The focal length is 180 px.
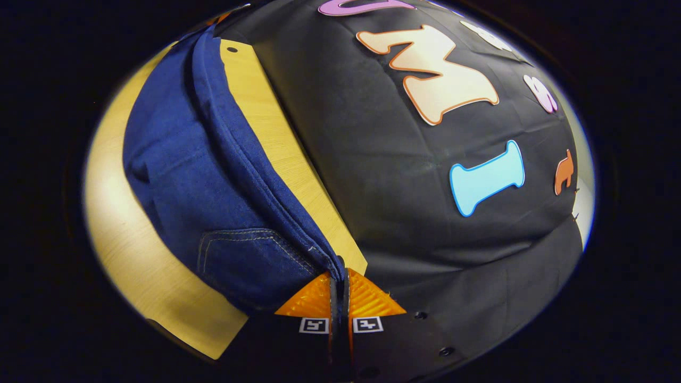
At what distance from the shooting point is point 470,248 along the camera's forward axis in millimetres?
452

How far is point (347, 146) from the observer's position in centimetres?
43.3

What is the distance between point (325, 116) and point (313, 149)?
113 millimetres

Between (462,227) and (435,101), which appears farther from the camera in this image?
(462,227)

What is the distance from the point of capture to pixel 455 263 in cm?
50.1

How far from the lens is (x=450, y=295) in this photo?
457mm

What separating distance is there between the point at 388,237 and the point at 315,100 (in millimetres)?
515

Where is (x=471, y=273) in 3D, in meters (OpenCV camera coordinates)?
(0.547, 0.370, 0.489)

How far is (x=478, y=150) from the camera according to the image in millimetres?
332

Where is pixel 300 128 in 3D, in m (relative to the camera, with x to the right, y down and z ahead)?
(-0.120, -0.224, 0.453)

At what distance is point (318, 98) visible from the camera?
393 mm

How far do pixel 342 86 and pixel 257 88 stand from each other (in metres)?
0.261

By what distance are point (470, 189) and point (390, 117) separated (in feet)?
1.016

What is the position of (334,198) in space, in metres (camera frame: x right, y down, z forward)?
(-0.021, 0.008, 0.515)

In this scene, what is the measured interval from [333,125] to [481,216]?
539 mm

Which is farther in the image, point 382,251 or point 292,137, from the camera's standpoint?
point 382,251

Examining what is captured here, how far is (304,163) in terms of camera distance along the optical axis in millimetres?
476

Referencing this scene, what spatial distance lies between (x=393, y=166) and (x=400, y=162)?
2.1cm

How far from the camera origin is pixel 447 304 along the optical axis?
432 millimetres

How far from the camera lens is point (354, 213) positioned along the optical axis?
516mm

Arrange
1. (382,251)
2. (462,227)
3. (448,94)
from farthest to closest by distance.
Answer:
(382,251) > (462,227) > (448,94)

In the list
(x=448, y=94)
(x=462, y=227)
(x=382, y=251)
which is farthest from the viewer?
(x=382, y=251)

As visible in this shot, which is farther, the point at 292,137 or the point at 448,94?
the point at 292,137
